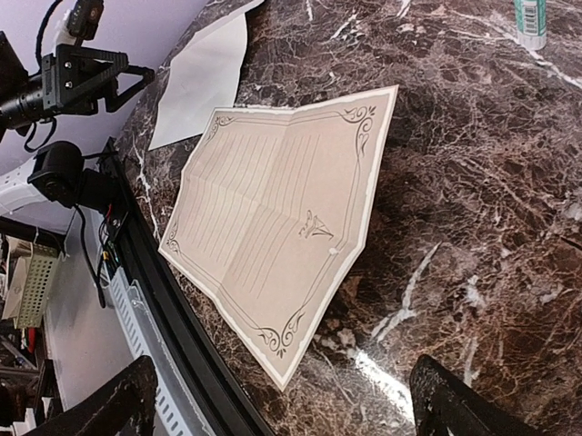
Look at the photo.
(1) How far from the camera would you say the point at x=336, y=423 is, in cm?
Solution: The depth is 6 centimeters.
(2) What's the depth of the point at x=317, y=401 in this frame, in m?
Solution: Around 0.19 meters.
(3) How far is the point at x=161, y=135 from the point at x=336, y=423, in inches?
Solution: Straight line: 18 inches.
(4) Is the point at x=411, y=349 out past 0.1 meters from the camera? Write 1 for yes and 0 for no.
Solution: 1
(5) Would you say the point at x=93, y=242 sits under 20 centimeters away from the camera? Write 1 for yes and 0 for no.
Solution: 0
